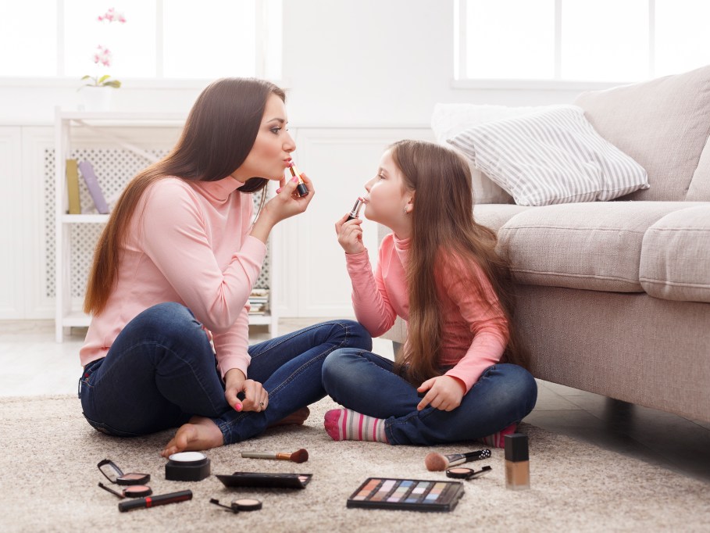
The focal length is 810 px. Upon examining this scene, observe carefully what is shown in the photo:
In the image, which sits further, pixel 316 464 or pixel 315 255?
pixel 315 255

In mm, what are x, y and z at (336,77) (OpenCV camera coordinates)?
(-81, -815, 3499)

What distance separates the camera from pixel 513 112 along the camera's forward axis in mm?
2478

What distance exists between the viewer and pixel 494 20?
12.4 feet

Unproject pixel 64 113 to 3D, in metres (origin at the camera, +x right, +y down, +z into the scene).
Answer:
(-1.10, -0.58, 3.06)

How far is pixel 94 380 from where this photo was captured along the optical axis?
4.83 feet

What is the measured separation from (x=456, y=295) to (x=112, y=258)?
0.66 m

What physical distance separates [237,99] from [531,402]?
31.4 inches

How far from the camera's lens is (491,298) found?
159 cm

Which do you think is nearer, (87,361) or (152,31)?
(87,361)

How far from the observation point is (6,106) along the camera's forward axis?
3405mm

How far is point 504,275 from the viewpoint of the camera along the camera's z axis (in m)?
1.67

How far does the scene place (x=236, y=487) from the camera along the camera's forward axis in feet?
4.09

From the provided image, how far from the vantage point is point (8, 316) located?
134 inches

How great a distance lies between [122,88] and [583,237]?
251 cm

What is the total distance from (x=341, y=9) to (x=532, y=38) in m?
0.96

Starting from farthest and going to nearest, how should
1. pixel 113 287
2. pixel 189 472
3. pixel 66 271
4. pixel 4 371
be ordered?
1. pixel 66 271
2. pixel 4 371
3. pixel 113 287
4. pixel 189 472

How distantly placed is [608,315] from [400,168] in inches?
20.3

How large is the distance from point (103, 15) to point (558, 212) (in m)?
2.35

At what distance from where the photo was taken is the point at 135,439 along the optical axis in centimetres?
157

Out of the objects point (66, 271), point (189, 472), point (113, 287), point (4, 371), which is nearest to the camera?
point (189, 472)

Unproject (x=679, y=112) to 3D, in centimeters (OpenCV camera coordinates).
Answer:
(89, -42, 224)
